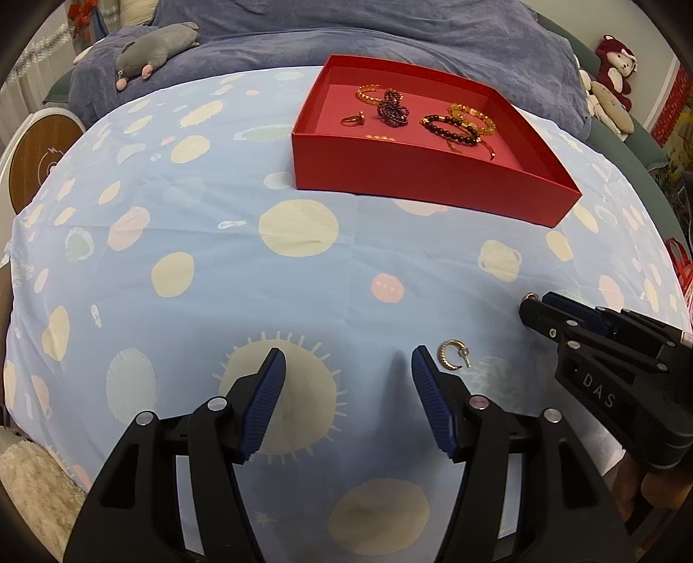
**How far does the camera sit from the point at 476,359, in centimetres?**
Approx. 13.7 cm.

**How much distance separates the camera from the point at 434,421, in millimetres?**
Approx. 83 mm.

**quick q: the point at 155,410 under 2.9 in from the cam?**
No.

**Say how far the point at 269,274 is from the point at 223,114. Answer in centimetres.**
Approx. 24.2 cm.

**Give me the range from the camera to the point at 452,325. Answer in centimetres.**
Approx. 14.6 cm.

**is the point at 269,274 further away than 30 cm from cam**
No.

